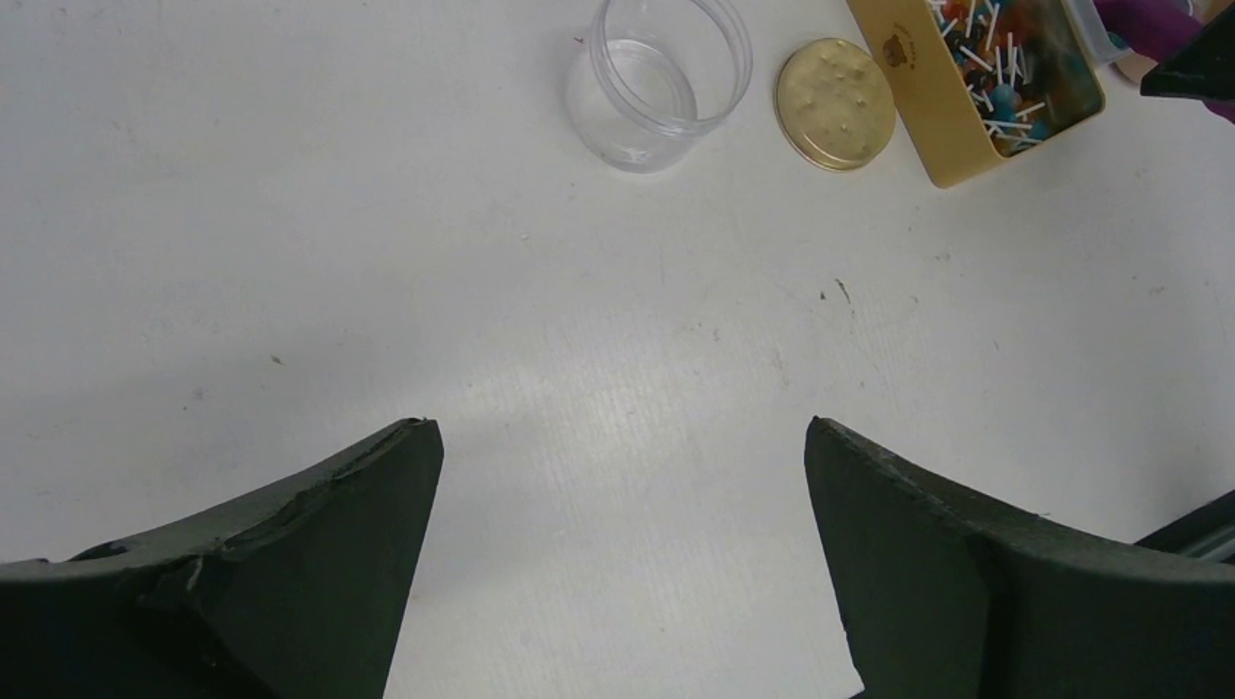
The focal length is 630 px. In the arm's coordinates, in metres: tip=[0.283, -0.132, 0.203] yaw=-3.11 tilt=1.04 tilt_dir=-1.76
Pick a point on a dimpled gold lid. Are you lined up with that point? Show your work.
Dimpled gold lid: pixel (835, 102)
Going straight down, the gripper lands at: (498, 434)
Offset right in the image ≈ 0.198 m
Offset up in the image ≈ 0.204 m
Image right, in the arm's axes = (cos(yaw), sin(yaw)) = (cos(-3.11), sin(-3.11)) = (-1.000, -0.032)
Image up, in the arm's axes = (-sin(yaw), cos(yaw)) = (0.032, -1.000)
Move = offset right · image right + offset up · image up = 0.198 · (-1.000, -0.032) + 0.204 · (0.032, -1.000) = (-0.191, -0.210) m
Target = tip + move = (0.283, -0.132) + (-0.191, -0.210) = (0.092, -0.342) m
Distance to move = √((-0.191)² + (-0.210)²) = 0.284 m
Lined up (within 0.02 m)? 0.284 ≥ 0.02, so no
